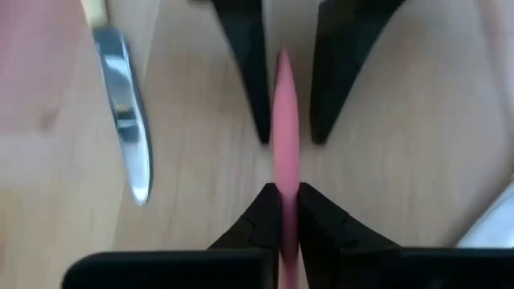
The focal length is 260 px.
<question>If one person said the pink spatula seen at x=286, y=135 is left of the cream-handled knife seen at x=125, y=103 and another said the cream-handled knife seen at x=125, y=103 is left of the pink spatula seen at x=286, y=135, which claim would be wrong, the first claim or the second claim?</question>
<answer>the first claim</answer>
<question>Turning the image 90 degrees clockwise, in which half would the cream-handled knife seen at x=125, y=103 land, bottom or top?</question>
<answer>top</answer>
